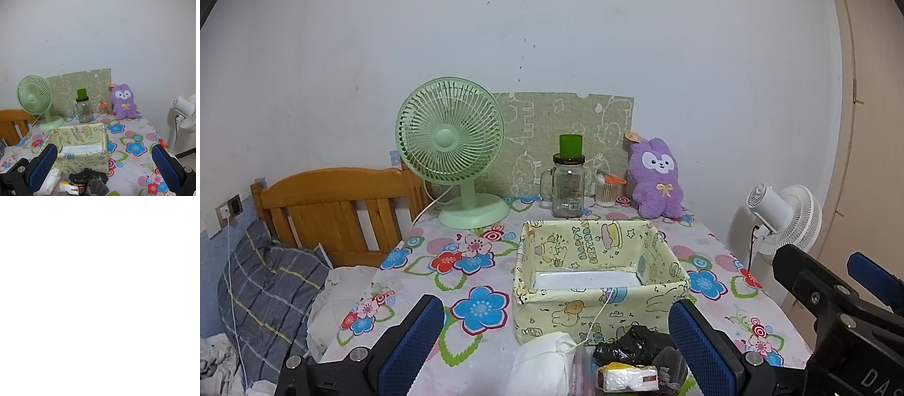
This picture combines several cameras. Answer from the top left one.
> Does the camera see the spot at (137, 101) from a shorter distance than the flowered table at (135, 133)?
no
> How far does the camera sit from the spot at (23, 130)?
approximately 77.1 cm
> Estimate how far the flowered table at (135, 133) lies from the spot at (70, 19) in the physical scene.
approximately 77.6 cm
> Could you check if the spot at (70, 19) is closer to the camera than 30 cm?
no
